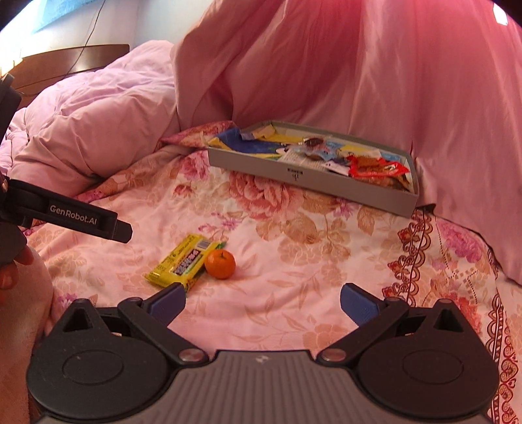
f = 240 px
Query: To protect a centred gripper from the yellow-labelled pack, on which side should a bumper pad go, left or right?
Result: left
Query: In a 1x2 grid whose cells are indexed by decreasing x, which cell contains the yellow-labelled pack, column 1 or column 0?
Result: column 1
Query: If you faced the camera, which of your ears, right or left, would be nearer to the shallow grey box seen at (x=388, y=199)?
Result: left
